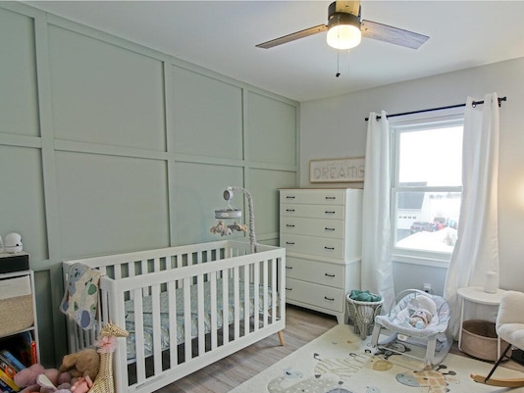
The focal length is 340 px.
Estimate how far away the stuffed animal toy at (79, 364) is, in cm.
181.2
